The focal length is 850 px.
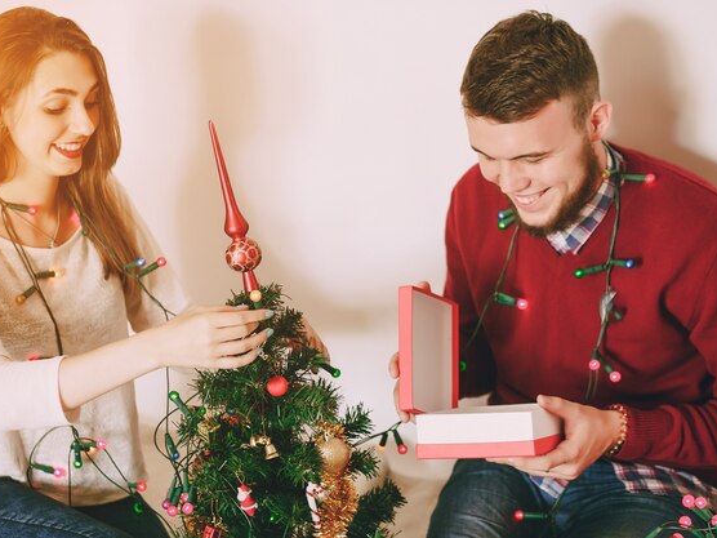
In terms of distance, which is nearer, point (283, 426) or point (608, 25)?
point (283, 426)

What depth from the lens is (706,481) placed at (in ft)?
4.46

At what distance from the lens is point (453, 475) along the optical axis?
4.92ft

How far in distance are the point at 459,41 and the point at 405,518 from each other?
0.91 m

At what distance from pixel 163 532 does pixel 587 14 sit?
1102 mm

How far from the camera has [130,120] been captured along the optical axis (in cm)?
138

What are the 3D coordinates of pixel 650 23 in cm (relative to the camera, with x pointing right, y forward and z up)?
(48, 141, 40)

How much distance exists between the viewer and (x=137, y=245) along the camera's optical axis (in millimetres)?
1360

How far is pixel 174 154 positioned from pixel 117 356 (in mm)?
468

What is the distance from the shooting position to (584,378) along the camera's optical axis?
140 cm

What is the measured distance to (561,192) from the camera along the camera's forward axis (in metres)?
1.27

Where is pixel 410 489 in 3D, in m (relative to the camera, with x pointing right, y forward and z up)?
(0.11, 1.79, -0.46)

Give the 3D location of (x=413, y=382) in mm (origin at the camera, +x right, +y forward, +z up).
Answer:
(74, 1161, -154)

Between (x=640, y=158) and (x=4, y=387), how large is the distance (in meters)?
0.98

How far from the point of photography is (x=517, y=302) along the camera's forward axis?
54.8 inches

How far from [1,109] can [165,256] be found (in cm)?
40

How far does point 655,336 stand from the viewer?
1330 mm

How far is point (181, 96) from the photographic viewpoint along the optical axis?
1.42 meters

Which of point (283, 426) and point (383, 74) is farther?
point (383, 74)

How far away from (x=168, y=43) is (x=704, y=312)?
0.94 m

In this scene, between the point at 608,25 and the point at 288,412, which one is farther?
the point at 608,25
